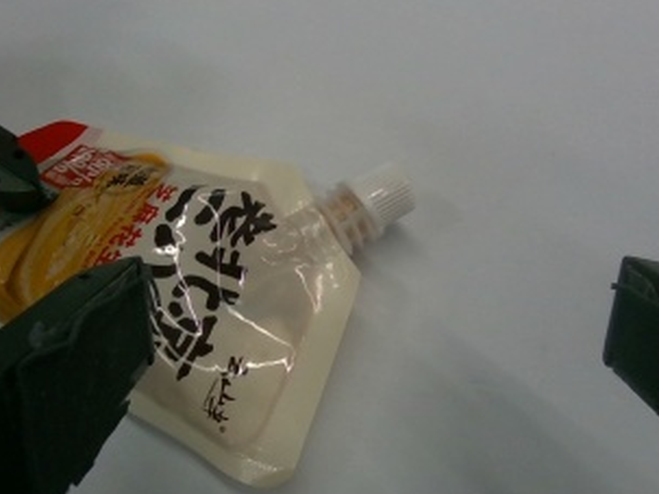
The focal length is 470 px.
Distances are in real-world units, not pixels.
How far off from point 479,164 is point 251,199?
0.080 metres

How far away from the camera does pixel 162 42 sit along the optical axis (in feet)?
0.746

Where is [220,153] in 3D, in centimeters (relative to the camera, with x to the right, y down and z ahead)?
(-4.3, -3.7, 18.6)

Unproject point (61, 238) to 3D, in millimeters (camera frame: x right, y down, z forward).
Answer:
(-84, -3, 150)

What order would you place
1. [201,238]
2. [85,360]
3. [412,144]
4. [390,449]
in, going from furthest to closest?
[412,144] → [201,238] → [390,449] → [85,360]

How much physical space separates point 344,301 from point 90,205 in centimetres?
9.0

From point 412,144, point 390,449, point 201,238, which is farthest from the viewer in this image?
point 412,144

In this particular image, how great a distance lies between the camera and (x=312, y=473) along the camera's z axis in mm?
126

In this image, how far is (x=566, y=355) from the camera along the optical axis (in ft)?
0.425

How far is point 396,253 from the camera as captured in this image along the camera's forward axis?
15.3 cm

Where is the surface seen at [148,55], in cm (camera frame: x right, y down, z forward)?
(-8.5, -9.1, 22.4)

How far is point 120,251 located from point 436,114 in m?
0.122

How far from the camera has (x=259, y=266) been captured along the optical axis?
0.467 feet

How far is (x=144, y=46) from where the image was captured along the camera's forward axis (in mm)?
227

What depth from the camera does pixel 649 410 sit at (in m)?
0.120

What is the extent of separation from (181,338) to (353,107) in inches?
4.35

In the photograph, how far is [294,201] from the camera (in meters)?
0.154

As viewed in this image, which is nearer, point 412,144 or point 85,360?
point 85,360

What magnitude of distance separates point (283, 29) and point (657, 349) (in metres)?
0.200

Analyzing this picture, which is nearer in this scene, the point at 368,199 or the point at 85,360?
the point at 85,360

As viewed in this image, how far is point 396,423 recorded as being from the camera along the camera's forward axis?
0.419 ft

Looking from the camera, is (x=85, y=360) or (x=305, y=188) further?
(x=305, y=188)

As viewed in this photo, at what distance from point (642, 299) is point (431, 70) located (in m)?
0.141
